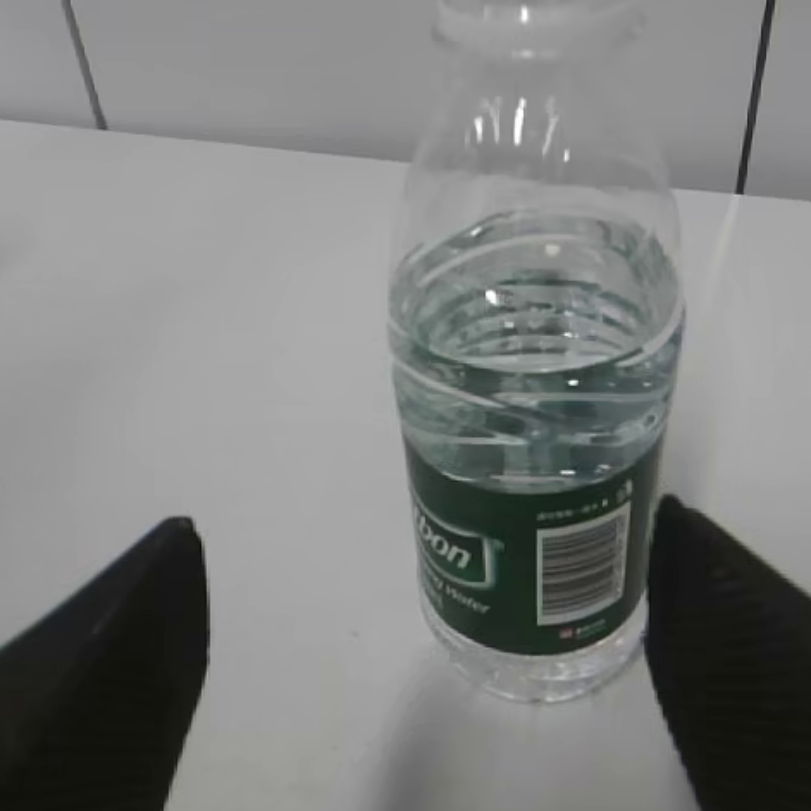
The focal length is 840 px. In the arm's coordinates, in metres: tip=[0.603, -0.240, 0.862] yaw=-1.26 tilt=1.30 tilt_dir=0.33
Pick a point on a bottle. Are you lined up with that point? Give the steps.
Bottle: at (532, 448)
Where the gripper would land if lowered vertically: below the image
Gap right in the image ≈ 0.020 m
Gap up in the image ≈ 0.036 m
Image right, in the arm's axes = (cos(yaw), sin(yaw)) = (cos(-1.26), sin(-1.26)) = (0.306, -0.952)
Image up, in the arm's axes = (-sin(yaw), cos(yaw)) = (0.952, 0.306)
Move = gap right × image right + gap up × image up = 0.020 × (0.306, -0.952) + 0.036 × (0.952, 0.306) = (0.040, -0.008) m
Goal = tip + move = (0.603, -0.240) + (0.040, -0.008) = (0.643, -0.248) m
Length of the move = √(0.040² + (-0.008)²) = 0.041 m
Lined up (within 0.02 m)? 0.041 ≥ 0.02, so no
